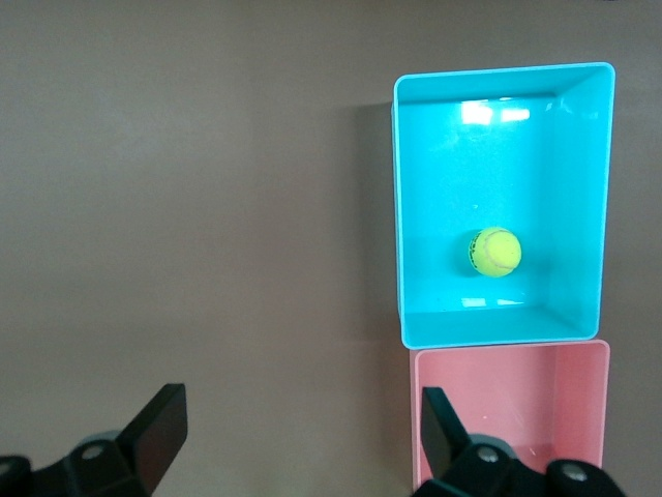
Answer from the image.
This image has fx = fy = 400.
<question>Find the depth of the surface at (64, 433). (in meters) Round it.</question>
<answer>0.62</answer>
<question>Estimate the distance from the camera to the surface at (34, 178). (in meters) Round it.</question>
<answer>0.56</answer>
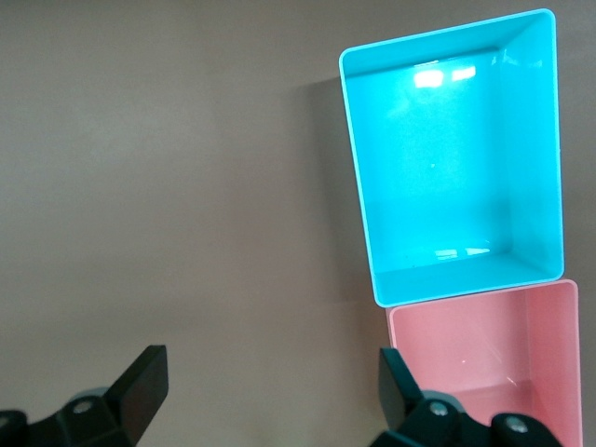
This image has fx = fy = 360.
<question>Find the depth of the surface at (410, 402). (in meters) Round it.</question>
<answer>0.11</answer>
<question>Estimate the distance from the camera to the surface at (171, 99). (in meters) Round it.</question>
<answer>0.52</answer>
